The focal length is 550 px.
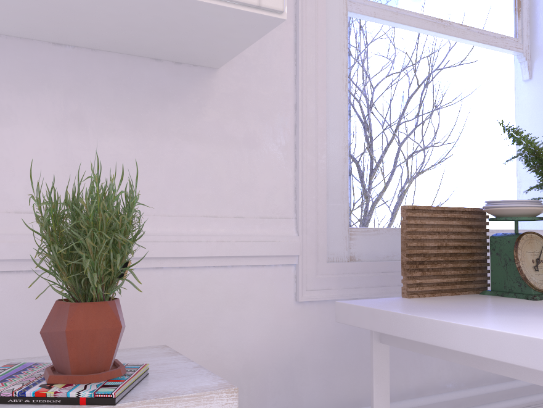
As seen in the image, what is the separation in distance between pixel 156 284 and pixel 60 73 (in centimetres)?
57

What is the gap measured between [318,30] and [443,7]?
735 millimetres

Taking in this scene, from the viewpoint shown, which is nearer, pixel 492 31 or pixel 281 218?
pixel 281 218

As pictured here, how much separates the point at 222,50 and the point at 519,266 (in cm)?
91

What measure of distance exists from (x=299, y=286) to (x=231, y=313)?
8.6 inches

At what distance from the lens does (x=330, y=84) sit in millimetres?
1725

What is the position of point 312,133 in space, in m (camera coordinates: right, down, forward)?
(0.12, -0.21, 1.63)

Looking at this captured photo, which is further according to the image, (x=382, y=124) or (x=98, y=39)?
(x=382, y=124)

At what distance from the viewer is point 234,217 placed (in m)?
1.51

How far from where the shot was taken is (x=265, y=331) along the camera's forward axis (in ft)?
5.03

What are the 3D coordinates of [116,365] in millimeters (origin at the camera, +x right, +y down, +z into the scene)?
(-258, 268, 910)

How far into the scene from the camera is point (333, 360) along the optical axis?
64.2 inches

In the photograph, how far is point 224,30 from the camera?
1.23 m

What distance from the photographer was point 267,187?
1.56 m

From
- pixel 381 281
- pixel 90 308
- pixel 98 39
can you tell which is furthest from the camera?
pixel 381 281

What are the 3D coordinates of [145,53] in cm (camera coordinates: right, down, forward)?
(-32, -38, 139)

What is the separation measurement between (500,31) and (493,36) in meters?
0.08

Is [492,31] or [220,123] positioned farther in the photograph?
[492,31]

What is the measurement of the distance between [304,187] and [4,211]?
796mm

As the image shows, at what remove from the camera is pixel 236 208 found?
4.97ft

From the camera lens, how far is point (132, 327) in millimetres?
1365

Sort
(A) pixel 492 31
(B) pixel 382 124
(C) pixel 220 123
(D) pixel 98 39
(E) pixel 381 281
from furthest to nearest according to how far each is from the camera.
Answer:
(B) pixel 382 124, (A) pixel 492 31, (E) pixel 381 281, (C) pixel 220 123, (D) pixel 98 39

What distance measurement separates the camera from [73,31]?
4.08 feet
